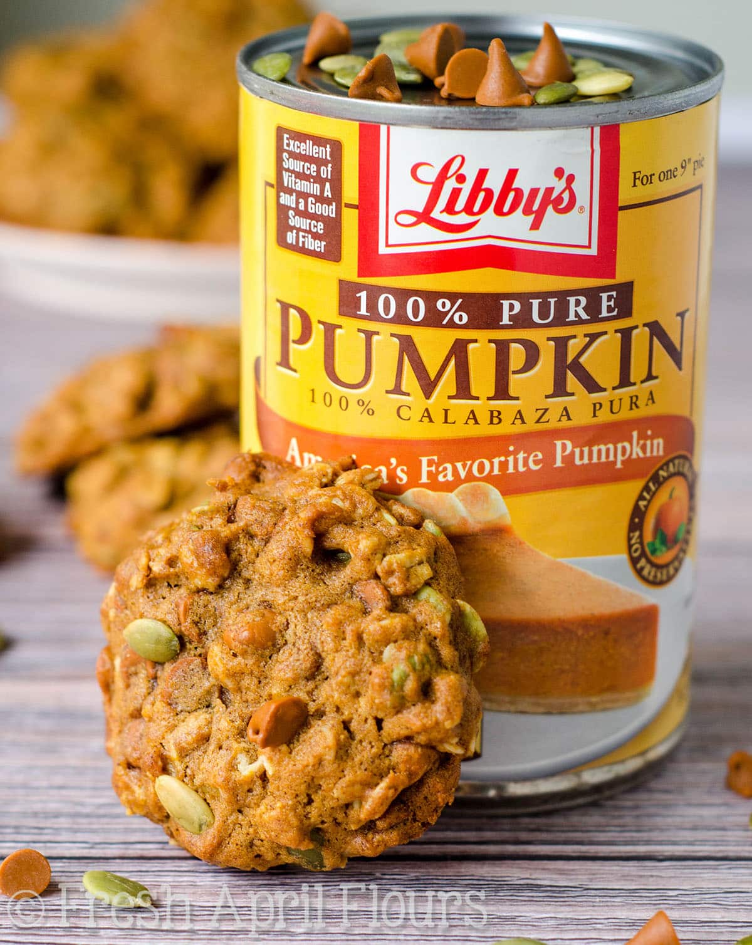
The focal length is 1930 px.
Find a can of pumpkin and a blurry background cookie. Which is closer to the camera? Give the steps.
Can of pumpkin: at (504, 362), depth ≈ 29.6 cm
Blurry background cookie: at (135, 398), depth ≈ 42.1 cm
Compare the depths: 29.6 < 42.1
Closer to the camera: can of pumpkin
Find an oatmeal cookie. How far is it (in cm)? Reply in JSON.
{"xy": [290, 669], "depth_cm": 28.4}
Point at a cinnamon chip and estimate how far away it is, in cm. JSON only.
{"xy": [502, 80], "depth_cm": 29.0}
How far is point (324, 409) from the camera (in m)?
0.306
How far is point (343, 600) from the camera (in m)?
0.290
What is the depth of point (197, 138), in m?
0.553
